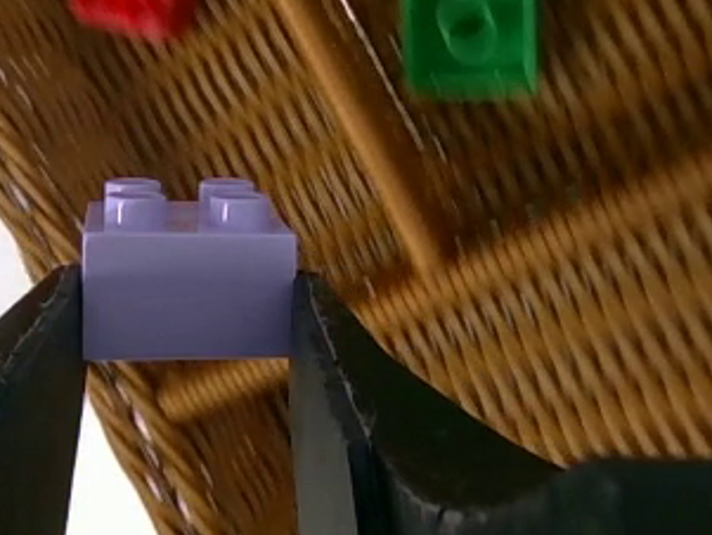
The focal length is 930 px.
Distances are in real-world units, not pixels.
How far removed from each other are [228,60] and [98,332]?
0.150 m

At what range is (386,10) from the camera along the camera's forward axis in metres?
0.252

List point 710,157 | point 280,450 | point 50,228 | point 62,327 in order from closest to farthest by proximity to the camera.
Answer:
point 62,327 < point 710,157 < point 50,228 < point 280,450

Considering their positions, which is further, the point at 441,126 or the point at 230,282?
the point at 441,126

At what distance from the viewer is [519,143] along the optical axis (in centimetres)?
25.4

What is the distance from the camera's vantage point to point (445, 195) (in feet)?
0.835

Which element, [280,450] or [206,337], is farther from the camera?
[280,450]

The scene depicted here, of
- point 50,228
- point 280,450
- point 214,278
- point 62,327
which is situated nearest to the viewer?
point 62,327

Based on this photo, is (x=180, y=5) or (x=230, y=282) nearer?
(x=230, y=282)

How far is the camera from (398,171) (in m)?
0.216

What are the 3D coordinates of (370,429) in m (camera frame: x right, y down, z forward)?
(0.001, 0.014, 0.086)

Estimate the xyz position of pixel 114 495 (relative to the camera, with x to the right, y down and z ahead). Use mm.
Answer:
(-88, 83, 338)

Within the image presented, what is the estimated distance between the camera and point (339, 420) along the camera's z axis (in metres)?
0.088

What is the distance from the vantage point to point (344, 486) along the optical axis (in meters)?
0.077

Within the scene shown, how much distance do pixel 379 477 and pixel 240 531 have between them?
202 mm

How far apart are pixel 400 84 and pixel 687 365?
102 mm

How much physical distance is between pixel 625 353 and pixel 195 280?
0.490ft

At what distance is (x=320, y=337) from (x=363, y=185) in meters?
0.159

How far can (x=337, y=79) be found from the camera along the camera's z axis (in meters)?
0.212

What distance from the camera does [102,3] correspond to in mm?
258

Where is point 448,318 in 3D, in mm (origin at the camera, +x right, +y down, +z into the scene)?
(25, 14, 269)

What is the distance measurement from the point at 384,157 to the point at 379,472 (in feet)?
0.480

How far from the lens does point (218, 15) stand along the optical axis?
0.269m
